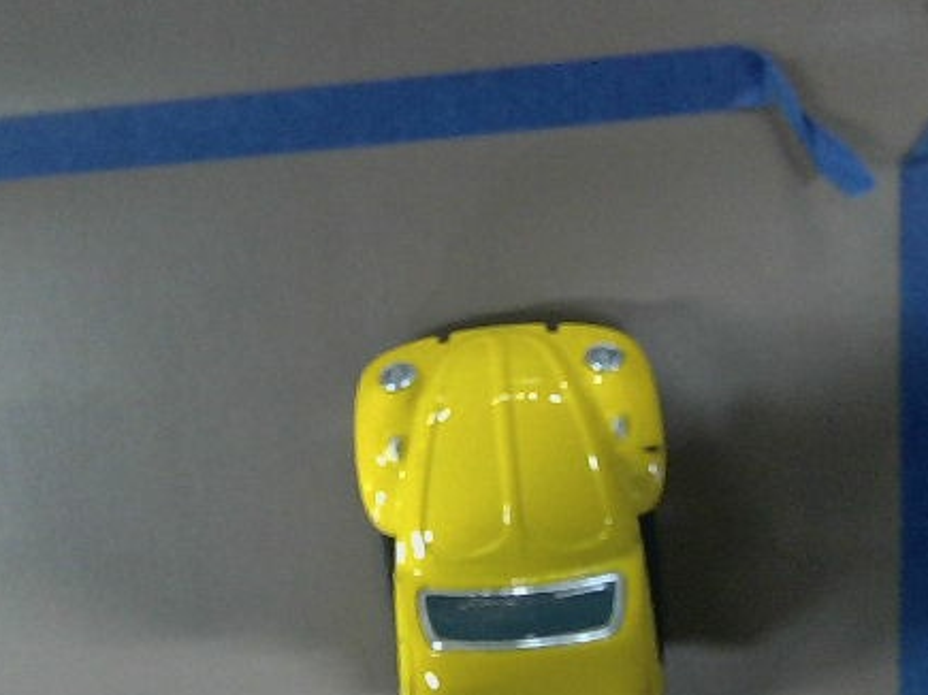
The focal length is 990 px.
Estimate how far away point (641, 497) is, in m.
0.153
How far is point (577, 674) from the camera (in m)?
0.146
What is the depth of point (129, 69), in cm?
16.0
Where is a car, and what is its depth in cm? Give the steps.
Pixel: (510, 440)
Endpoints: (395, 622), (654, 615)
Size in the image = √((654 - 395)² + (622 - 615)²) = 259 px
True size ≈ 3.9 cm
Depth = focal length · true size / size in the image = 990 · 3.9 / 259 = 14.9 cm
